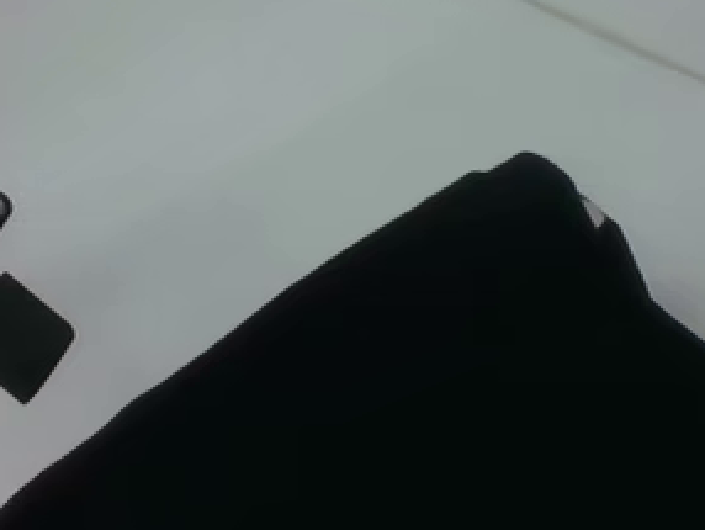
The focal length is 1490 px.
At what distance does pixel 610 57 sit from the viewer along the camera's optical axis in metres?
0.489

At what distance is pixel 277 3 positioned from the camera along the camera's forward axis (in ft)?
1.810

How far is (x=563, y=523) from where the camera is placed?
1.163 feet

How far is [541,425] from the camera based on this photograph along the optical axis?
14.70 inches

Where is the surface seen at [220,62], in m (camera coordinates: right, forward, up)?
(-0.047, 0.528, 0.072)

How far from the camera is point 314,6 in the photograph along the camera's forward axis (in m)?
0.546

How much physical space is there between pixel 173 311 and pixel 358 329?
0.063 meters

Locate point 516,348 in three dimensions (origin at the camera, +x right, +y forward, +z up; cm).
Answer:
(4.3, 39.2, -2.2)

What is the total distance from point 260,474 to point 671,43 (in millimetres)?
212

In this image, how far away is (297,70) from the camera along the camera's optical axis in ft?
1.693

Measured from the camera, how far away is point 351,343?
39.9 cm

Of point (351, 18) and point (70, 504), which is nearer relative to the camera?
point (70, 504)

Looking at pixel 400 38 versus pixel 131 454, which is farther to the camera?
pixel 400 38

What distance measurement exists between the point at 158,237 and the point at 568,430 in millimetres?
152

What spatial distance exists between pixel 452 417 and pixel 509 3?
198 millimetres

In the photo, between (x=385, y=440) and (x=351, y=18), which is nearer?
(x=385, y=440)

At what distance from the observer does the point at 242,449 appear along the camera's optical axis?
383mm

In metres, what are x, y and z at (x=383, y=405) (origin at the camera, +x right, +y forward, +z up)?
(0.008, 0.386, -0.036)

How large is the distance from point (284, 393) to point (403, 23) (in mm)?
183

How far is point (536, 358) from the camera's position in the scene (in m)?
0.389

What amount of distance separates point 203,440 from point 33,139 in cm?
17.1
